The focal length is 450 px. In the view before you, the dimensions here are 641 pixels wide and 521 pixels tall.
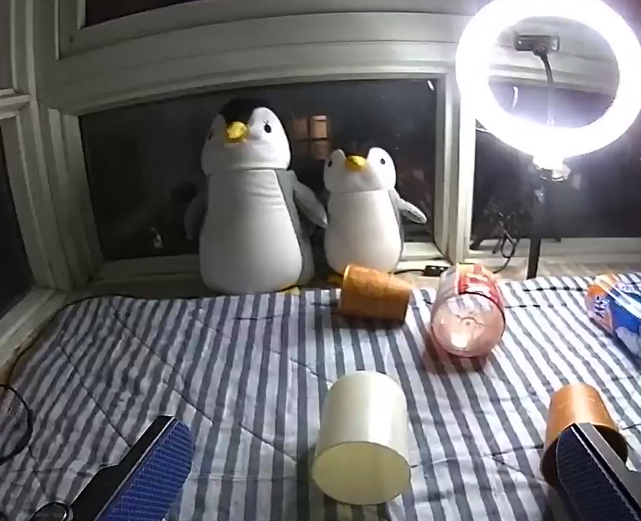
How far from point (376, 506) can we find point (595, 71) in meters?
0.698

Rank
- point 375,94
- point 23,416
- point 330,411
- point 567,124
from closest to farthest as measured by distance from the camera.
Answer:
point 330,411, point 23,416, point 567,124, point 375,94

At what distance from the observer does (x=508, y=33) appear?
1.861ft

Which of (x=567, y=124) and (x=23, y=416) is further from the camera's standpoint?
(x=567, y=124)

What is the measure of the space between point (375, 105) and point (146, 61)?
0.380m

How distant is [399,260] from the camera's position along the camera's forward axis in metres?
0.693

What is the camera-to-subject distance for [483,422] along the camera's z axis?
0.384m

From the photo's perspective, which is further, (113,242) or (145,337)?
(113,242)

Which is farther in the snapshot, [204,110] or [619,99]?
[204,110]

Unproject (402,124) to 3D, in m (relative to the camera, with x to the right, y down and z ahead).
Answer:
(0.131, -0.227, 0.709)

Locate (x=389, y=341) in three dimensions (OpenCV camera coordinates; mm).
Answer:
(82, 97, 522)

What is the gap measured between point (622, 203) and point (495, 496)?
27.88 inches

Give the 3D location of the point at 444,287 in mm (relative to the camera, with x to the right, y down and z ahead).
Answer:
(142, 30, 497)

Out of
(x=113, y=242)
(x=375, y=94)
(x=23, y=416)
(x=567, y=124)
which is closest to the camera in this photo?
(x=23, y=416)

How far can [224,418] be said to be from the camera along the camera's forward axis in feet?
1.380

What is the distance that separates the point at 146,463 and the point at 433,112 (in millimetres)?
710

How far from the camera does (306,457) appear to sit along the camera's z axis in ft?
1.203

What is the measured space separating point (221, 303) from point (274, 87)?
353mm

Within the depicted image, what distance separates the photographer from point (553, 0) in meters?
0.417

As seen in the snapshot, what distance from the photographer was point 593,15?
40.9 cm

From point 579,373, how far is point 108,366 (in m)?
0.564

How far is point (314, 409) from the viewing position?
42.6 cm

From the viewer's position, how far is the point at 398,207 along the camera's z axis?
664 millimetres
